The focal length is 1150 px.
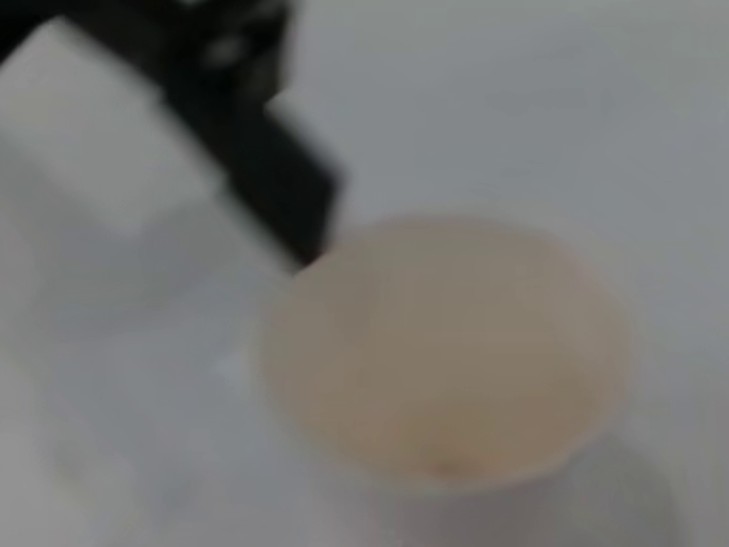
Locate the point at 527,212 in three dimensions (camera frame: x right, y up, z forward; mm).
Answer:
(52, 20, 370)

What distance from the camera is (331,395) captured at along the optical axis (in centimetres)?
23.6

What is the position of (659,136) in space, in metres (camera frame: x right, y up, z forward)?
(0.100, 0.047, 0.391)

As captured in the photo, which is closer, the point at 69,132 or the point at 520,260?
the point at 520,260

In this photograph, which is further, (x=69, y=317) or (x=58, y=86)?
(x=58, y=86)

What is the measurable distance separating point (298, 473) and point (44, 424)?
2.87 inches

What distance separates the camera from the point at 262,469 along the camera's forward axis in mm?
308

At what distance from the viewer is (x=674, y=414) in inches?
12.18

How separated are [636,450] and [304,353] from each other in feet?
0.37

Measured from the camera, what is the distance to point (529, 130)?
399mm

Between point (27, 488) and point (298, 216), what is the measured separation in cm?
12.5

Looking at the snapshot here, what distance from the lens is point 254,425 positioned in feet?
1.04

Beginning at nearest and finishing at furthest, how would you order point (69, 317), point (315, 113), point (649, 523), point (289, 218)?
point (289, 218), point (649, 523), point (69, 317), point (315, 113)

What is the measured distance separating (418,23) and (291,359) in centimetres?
24.7

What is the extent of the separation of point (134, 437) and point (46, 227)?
0.308 feet

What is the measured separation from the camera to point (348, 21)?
0.45 meters

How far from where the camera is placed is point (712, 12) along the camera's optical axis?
0.44m

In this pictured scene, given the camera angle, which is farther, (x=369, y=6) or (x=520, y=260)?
(x=369, y=6)

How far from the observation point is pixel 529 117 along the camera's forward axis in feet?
1.32

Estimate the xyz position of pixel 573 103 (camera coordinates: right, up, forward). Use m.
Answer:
(0.074, 0.060, 0.407)

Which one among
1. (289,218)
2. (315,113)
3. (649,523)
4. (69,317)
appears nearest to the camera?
(289,218)

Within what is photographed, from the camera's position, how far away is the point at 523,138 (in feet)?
1.30
